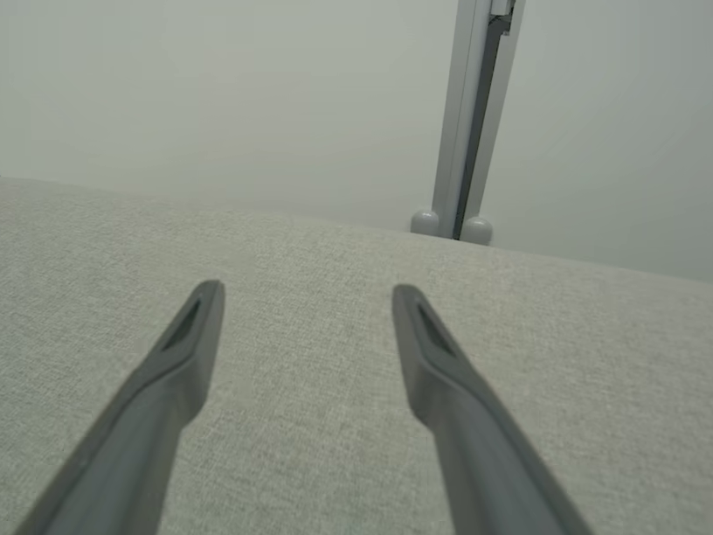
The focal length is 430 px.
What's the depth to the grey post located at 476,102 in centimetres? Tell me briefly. Maybe 53.7 centimeters.
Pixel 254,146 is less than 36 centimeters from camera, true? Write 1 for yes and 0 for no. 0
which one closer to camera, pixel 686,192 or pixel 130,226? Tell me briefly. Should be pixel 130,226.
